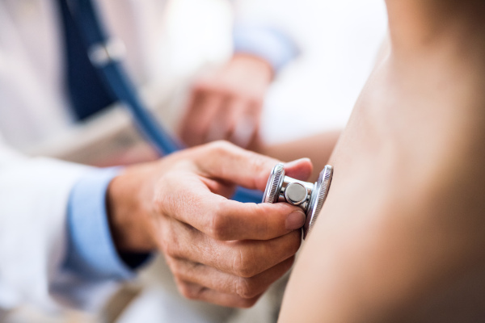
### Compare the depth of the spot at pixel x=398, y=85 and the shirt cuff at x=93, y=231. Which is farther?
shirt cuff at x=93, y=231

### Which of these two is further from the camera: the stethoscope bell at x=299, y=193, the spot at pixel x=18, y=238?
spot at pixel x=18, y=238

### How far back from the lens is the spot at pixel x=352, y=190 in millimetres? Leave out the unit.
312

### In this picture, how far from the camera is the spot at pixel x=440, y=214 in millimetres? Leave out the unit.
279

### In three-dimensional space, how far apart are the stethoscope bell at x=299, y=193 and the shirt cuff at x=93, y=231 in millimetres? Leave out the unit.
224

